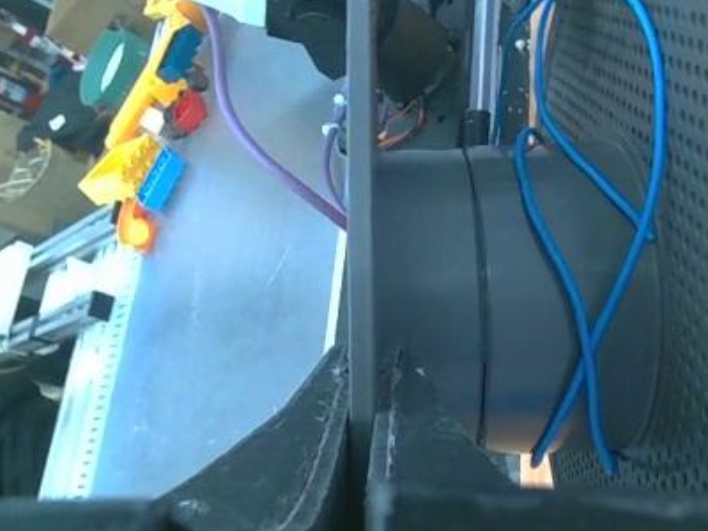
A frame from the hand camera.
(1) Compared with the surface at 253,291, is the surface at 386,68 farther from the camera?
[1] No [2] Yes
Solution: 1
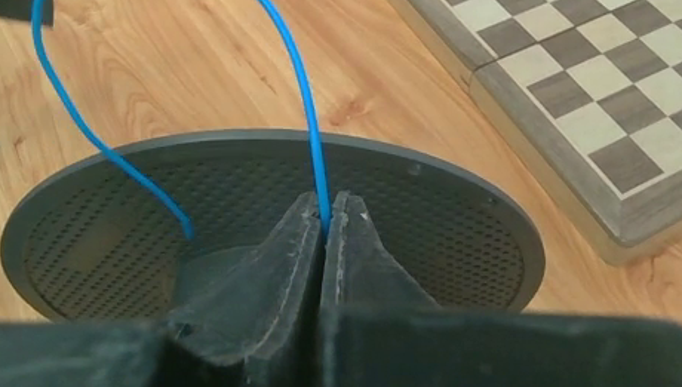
(2) Compared with the surface at 31,58, is the surface at 583,237 farther from the camera?
[1] No [2] Yes
Solution: 1
